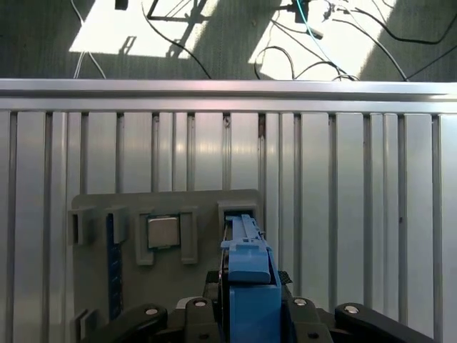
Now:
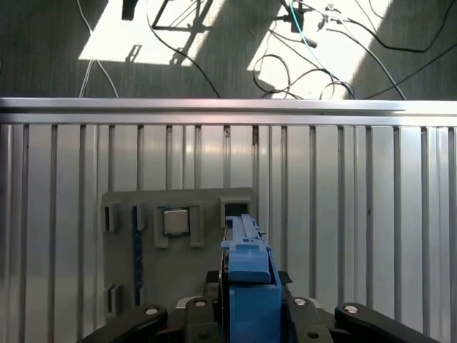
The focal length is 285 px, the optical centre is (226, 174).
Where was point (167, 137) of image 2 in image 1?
[153, 128]
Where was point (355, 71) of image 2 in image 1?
[363, 64]
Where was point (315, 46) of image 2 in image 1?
[320, 37]
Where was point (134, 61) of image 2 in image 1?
[128, 53]
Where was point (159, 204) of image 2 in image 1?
[142, 211]
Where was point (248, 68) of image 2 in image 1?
[249, 61]
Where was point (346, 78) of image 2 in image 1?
[354, 71]
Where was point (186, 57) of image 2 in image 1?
[184, 49]
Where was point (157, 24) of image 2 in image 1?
[152, 14]
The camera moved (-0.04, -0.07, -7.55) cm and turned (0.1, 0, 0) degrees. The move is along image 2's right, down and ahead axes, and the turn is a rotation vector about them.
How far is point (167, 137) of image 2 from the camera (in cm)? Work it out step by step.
In image 1: (153, 128)
Lens distortion: small
With the camera's turn undone = (153, 128) rotated by (-0.1, 0, 0) degrees = (153, 129)
Shift in x = 153 - 167 = -14 px
Pixels from centre = 153 - 226 = -73 px
Depth = (focal length * move right - pixels from centre * move ahead) / shift = (285 * (-0.04) - (-73) * (-7.55)) / (-14) = (-11.4 - 551.15) / (-14) = -562.55 / (-14) = 40.2 cm
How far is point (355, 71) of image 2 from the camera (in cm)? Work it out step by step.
In image 1: (363, 64)
Lens distortion: small
With the camera's turn undone = (363, 64) rotated by (-0.1, 0, 0) degrees = (363, 65)
Shift in x = 363 - 355 = 8 px, too small to triangulate
Depth by eye ≈ 126.6 cm
